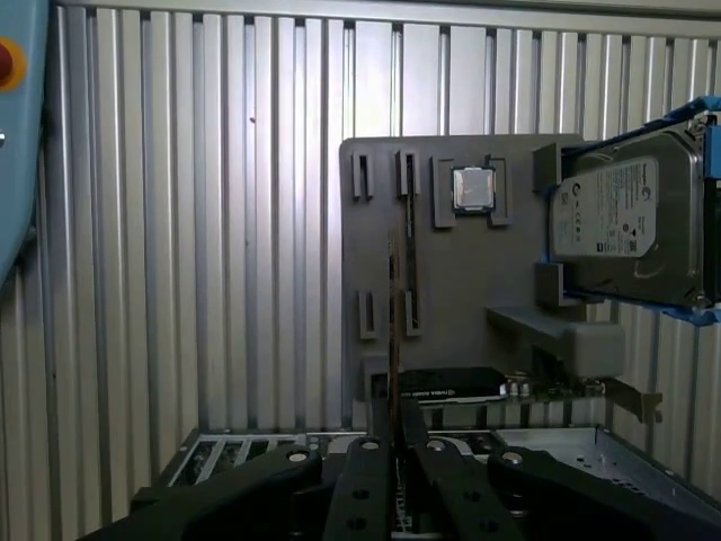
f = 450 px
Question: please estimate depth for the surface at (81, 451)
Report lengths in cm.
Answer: 35.8

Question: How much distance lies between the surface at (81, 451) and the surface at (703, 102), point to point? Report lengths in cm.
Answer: 48.2

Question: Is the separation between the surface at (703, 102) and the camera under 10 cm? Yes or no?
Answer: No.

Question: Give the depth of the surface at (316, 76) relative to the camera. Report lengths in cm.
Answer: 35.4

